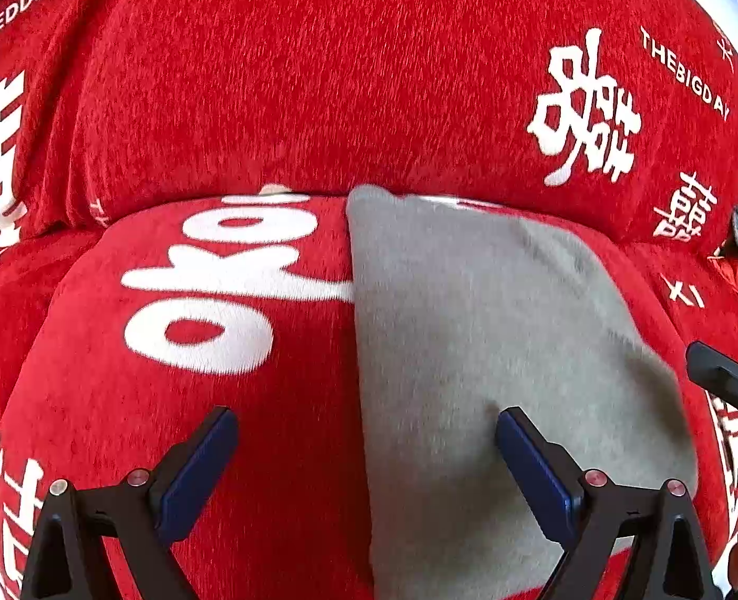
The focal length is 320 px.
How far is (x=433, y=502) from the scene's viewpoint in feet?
0.360

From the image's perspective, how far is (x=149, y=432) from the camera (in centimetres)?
14.6

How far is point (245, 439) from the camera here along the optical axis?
15.3 cm

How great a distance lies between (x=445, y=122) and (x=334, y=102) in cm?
10.3

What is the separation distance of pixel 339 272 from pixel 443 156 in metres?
0.162

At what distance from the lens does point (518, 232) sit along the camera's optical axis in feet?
0.819

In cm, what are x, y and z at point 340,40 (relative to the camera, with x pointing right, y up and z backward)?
(-2.3, 21.9, -20.8)

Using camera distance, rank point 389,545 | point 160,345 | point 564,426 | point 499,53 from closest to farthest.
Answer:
1. point 389,545
2. point 564,426
3. point 160,345
4. point 499,53

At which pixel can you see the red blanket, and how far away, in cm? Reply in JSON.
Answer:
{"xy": [259, 90], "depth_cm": 22.8}

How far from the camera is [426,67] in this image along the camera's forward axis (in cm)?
22.8

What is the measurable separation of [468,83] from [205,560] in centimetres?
39.0

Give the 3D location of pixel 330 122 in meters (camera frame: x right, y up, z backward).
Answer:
(-0.034, 0.160, -0.259)

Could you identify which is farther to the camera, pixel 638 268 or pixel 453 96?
pixel 638 268

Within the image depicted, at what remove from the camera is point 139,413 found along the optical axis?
0.502 feet

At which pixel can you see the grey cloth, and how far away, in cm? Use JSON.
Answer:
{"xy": [495, 379], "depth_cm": 14.6}

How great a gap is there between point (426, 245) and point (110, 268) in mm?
291

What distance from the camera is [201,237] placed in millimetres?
274

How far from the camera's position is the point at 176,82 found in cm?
20.8

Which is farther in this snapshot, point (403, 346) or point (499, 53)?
point (499, 53)
